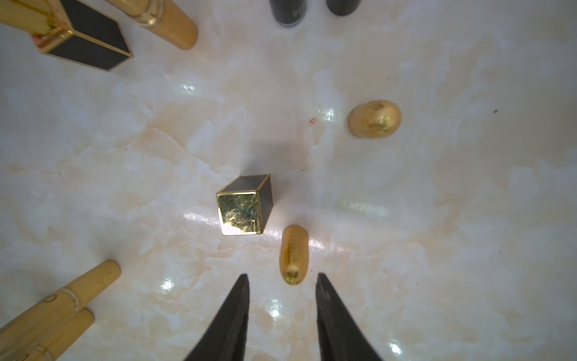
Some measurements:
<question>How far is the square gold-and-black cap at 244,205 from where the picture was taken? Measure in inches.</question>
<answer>about 4.1 inches</answer>
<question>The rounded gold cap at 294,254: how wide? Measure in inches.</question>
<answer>about 0.7 inches</answer>
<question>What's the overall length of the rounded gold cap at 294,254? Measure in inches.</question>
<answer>about 1.5 inches</answer>
